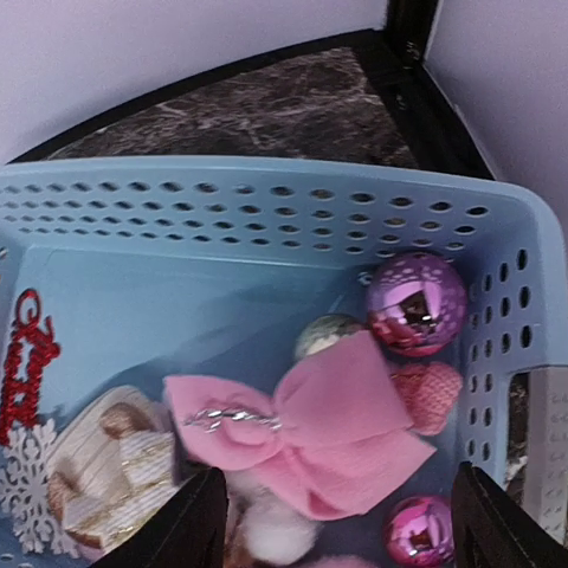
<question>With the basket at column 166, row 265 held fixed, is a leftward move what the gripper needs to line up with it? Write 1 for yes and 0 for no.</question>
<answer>1</answer>
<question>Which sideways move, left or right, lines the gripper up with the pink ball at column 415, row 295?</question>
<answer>right</answer>
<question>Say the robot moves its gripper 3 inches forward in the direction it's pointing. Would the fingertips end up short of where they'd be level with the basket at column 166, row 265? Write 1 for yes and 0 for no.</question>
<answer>1</answer>
